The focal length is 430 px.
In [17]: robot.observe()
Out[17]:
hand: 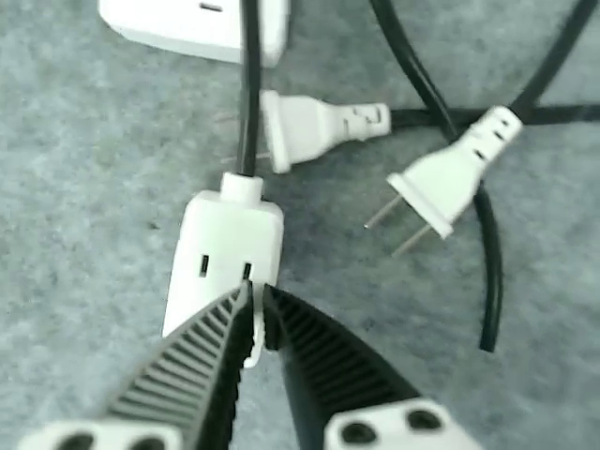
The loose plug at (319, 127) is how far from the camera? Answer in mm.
118mm

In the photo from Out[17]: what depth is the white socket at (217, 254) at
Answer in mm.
117mm

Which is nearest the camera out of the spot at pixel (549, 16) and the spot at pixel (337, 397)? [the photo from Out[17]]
the spot at pixel (337, 397)

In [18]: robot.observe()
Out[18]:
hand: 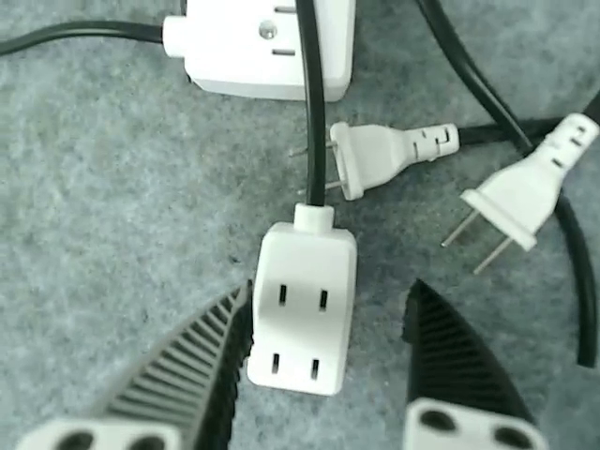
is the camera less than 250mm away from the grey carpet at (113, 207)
yes

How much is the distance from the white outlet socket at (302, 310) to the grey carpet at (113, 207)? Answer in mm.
76mm

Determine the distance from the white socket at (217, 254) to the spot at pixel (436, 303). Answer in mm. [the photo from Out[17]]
69mm

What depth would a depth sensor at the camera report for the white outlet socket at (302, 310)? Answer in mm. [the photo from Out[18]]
111mm

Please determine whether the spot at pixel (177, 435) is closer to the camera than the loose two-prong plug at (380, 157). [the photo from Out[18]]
yes

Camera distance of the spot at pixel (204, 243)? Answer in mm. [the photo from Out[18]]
140mm

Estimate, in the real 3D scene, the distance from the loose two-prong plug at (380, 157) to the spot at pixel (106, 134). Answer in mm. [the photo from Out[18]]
90mm

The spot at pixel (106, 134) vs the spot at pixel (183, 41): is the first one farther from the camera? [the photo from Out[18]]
yes

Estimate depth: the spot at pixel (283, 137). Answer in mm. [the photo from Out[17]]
116mm

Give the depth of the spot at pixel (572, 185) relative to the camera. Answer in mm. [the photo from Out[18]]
125mm

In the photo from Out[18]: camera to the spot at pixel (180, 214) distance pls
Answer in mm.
141mm

